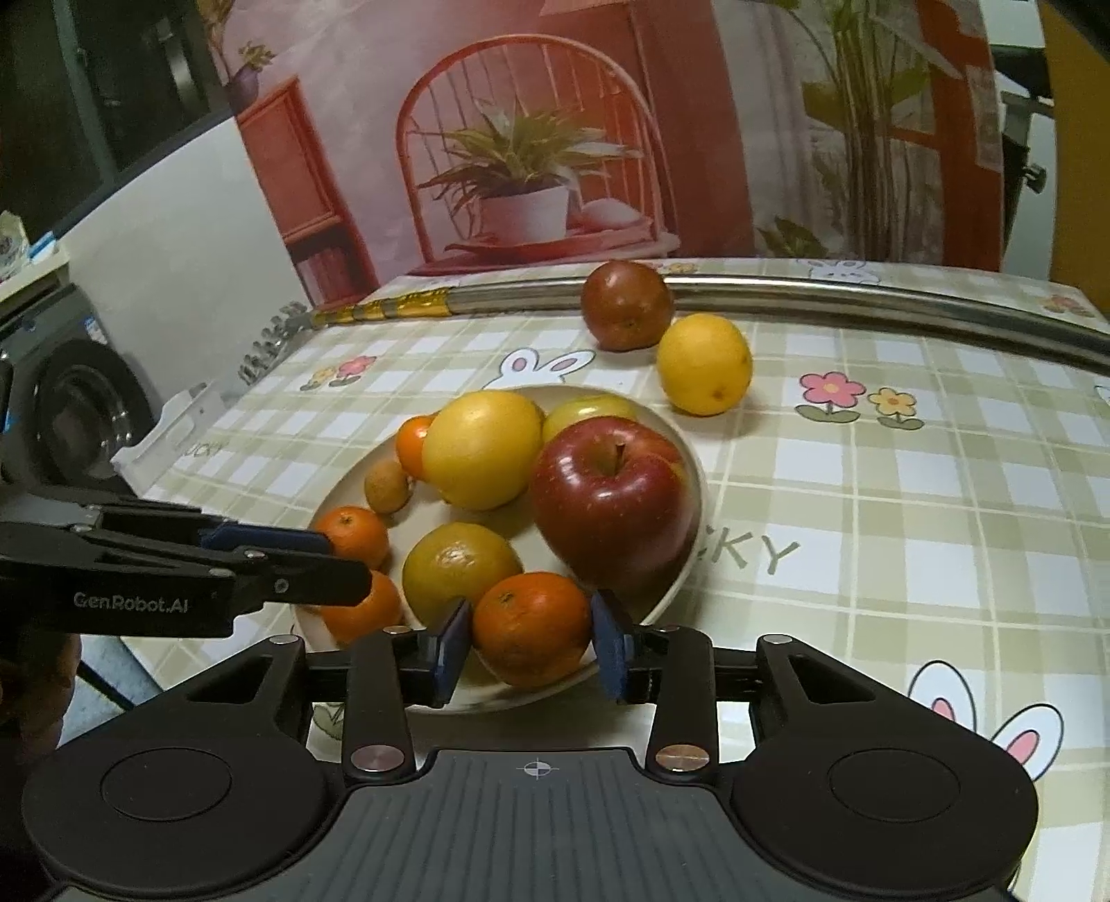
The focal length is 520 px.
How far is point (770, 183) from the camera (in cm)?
54.7
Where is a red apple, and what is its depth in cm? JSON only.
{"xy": [610, 483], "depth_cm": 17.3}
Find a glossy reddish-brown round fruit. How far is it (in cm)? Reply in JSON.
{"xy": [626, 299], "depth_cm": 32.3}
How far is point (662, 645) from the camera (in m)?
0.10
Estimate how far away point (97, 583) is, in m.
0.10
